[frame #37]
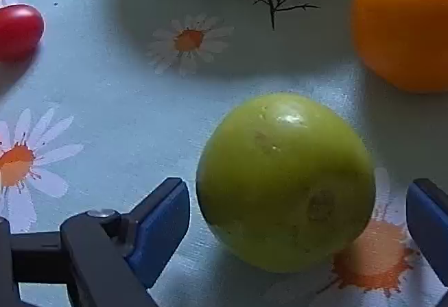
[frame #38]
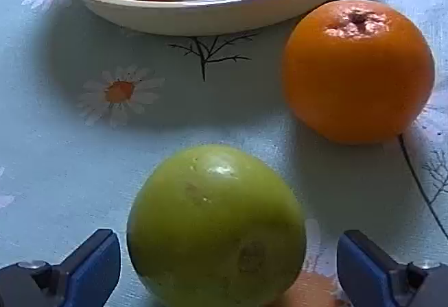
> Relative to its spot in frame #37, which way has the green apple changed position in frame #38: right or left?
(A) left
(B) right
(A) left
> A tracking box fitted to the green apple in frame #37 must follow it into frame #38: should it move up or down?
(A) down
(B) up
(A) down
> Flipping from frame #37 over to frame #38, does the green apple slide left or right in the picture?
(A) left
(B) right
(A) left
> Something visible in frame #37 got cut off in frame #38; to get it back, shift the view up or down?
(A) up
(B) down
(B) down
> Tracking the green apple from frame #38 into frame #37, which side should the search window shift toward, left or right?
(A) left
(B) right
(B) right
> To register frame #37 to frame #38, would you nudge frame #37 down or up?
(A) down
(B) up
(A) down
